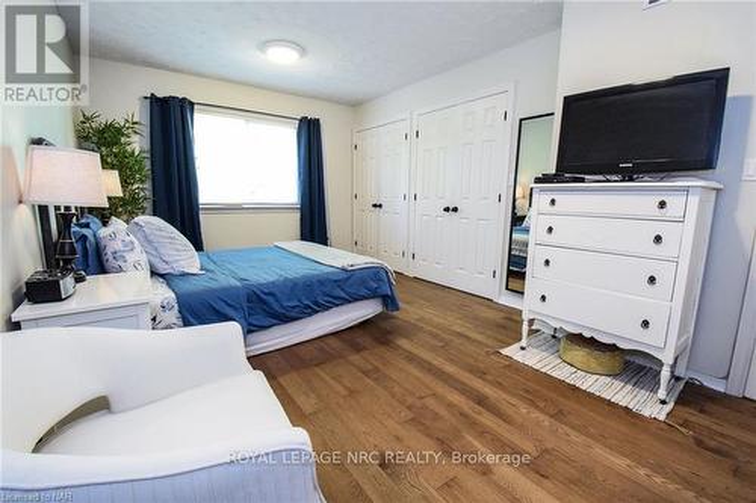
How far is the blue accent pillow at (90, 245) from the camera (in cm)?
193.2
